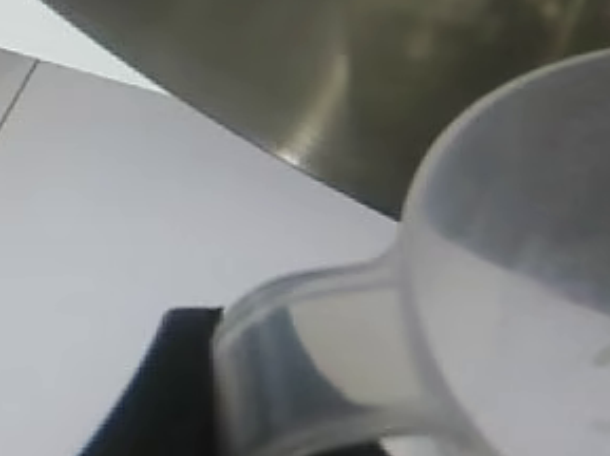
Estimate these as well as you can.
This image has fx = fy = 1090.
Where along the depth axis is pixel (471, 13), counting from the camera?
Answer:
197mm
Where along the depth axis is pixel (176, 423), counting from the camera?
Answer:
94mm
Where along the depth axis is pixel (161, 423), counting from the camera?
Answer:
93mm
